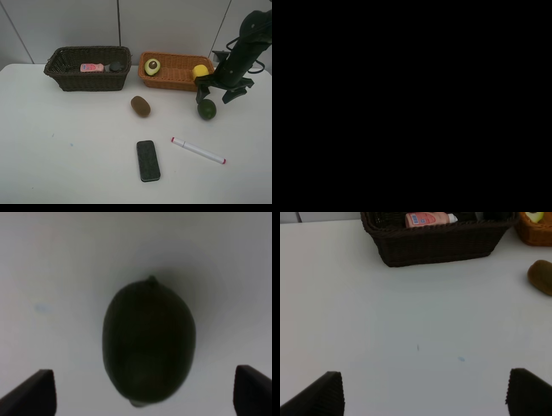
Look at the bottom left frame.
1. Which of these two is further from the camera: the fruit @ x=149, y=344, the point at x=178, y=401? Reply in plain English.
It's the point at x=178, y=401.
2. Estimate the camera's range to the point at x=21, y=278. Answer in cm. Reply in plain English.
It's about 18.6 centimetres away.
3. The point at x=195, y=220 is how far from the camera? Answer in cm. Reply in plain English.
The depth is 17.1 centimetres.
4. How far is the point at x=222, y=227 from me, looking through this camera? Answer in cm. Reply in plain English.
About 17.2 centimetres from the camera.
